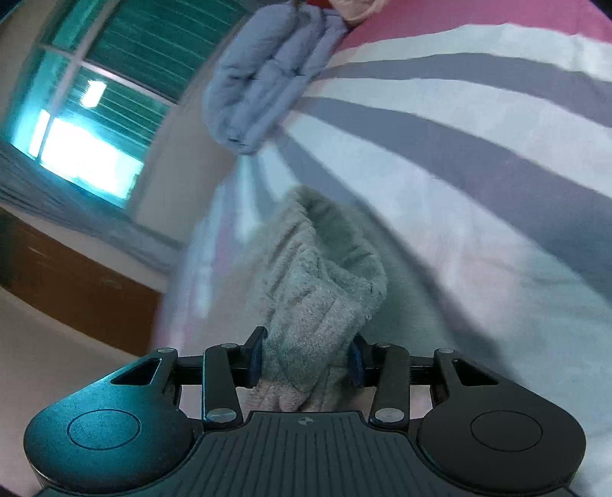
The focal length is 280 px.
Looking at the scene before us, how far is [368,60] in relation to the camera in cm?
51.2

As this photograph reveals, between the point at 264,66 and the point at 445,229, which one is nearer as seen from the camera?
the point at 445,229

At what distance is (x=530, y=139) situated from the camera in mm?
173

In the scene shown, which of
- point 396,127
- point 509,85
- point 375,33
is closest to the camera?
point 509,85

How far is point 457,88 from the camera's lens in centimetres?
26.8

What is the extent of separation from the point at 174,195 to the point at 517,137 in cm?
173.5

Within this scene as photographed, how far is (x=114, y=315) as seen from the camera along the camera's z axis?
5.810 ft

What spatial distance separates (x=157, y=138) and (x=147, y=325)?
1386 millimetres

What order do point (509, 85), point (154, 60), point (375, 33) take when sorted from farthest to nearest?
point (154, 60), point (375, 33), point (509, 85)

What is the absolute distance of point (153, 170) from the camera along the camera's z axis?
1.455m

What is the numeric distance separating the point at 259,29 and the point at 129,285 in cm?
179.6

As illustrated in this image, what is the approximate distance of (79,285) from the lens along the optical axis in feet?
5.140

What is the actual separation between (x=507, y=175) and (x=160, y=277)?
2.004 meters

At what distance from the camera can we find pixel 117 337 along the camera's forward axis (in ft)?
6.122

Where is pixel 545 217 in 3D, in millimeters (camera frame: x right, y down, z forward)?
(167, -31, 150)

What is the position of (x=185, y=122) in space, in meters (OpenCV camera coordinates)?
(-0.727, -0.796, 1.377)

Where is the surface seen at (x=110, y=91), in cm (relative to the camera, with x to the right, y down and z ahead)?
(-120.6, -101.2, 115.2)

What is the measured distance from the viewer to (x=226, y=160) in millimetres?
1538

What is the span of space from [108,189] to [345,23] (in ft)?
5.499

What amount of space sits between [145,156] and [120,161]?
211 mm

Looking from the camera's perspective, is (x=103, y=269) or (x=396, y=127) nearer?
(x=396, y=127)

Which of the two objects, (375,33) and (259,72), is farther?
(259,72)

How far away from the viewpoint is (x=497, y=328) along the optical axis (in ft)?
0.519
